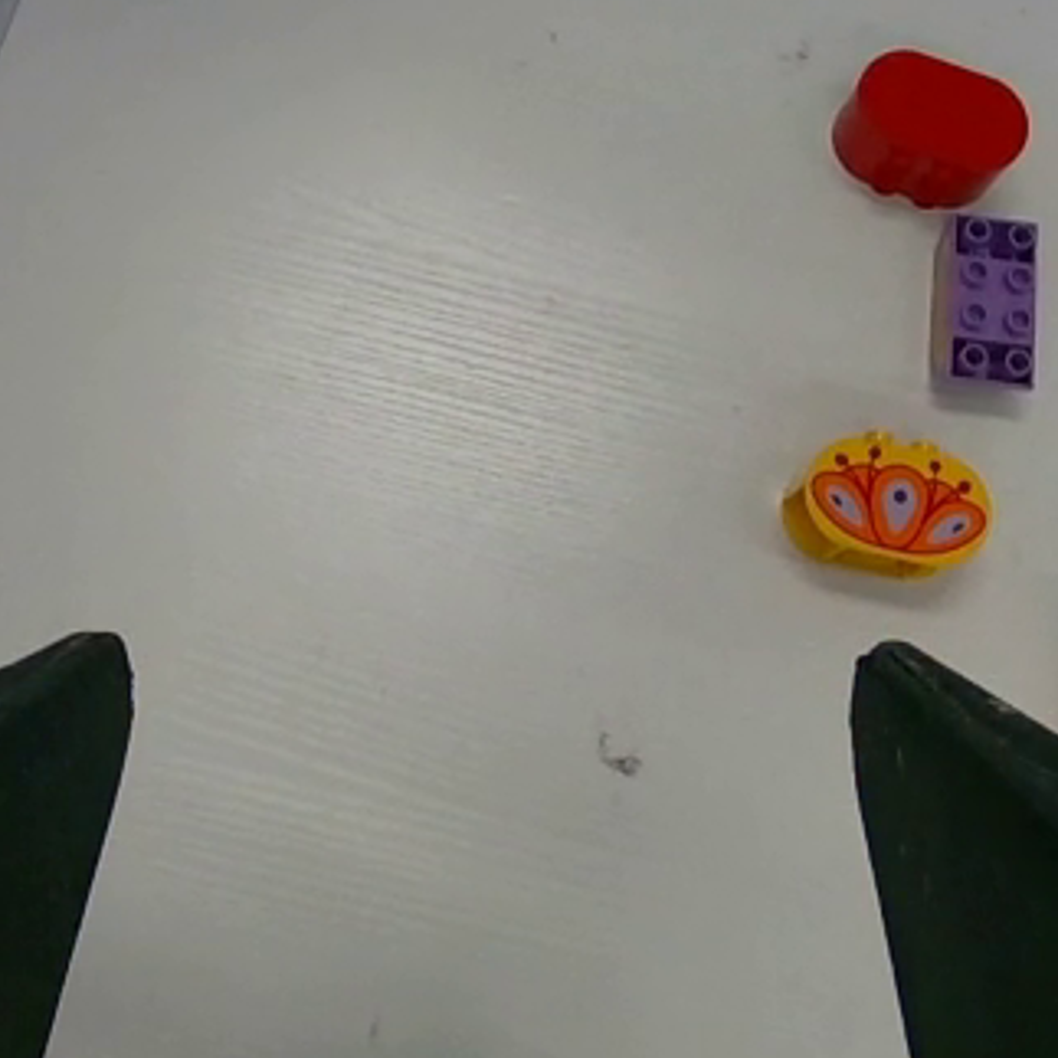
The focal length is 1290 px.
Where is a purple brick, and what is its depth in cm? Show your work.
Pixel: (990, 299)
Edges: (985, 217), (985, 384)
Size in the image = 384 − 217 = 167 px
Actual size ≈ 6.0 cm
Depth = focal length × actual size / size in the image = 1290 × 6.0 / 167 = 46.3 cm
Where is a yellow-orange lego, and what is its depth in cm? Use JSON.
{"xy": [892, 509], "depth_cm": 41.7}
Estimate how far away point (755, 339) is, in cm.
46.0
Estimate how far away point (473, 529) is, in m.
0.440
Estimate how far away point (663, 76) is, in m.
0.478
